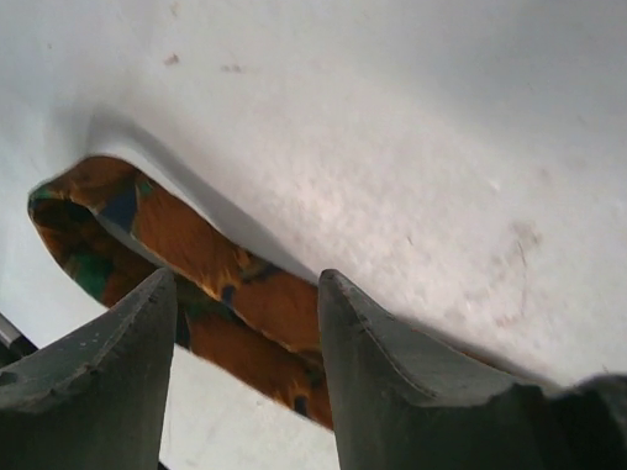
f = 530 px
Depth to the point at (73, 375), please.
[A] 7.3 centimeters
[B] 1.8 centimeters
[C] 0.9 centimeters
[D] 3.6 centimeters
A
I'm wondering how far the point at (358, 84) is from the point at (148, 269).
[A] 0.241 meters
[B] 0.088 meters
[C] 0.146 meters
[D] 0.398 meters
C
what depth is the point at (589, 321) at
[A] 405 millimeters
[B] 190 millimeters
B
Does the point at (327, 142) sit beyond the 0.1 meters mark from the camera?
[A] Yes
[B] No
A
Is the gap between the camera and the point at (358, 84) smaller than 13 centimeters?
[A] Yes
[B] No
B
